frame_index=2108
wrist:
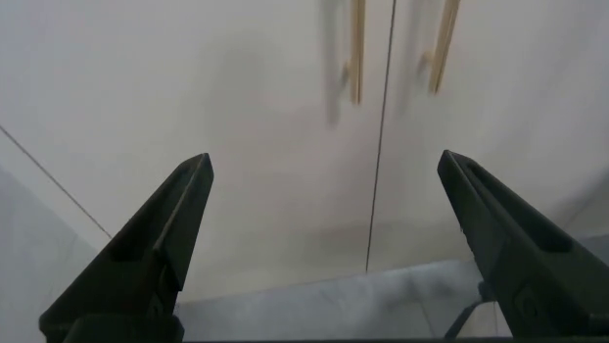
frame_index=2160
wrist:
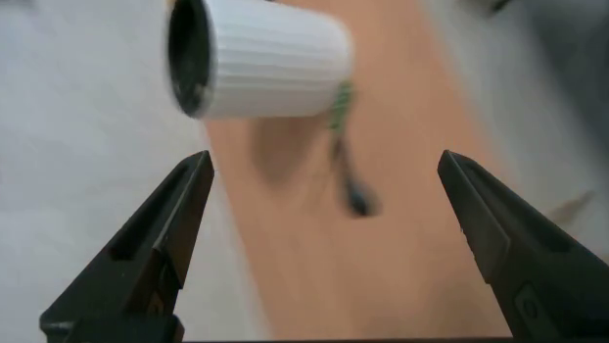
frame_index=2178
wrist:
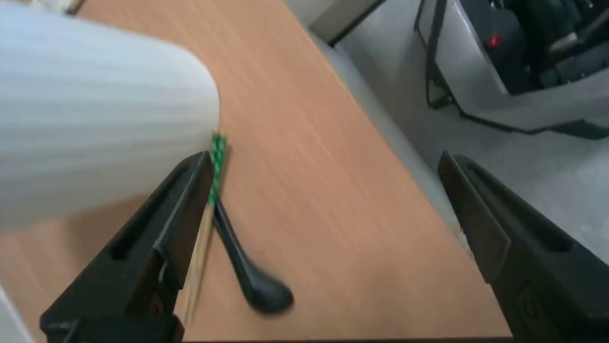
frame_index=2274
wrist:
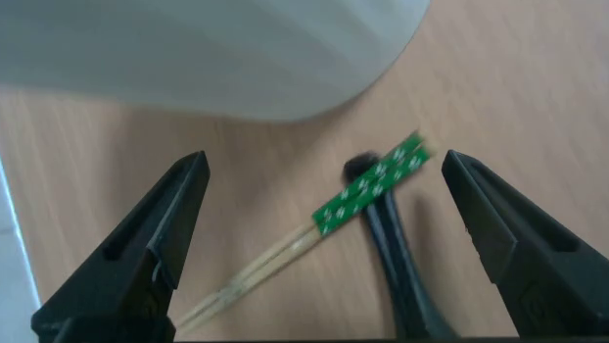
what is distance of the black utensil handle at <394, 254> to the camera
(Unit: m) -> Approximately 0.151 m
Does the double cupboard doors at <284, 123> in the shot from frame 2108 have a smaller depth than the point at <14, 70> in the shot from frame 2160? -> Yes
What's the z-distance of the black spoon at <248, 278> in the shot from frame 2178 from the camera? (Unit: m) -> Approximately 0.265 m
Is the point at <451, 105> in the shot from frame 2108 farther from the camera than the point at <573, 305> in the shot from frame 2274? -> Yes
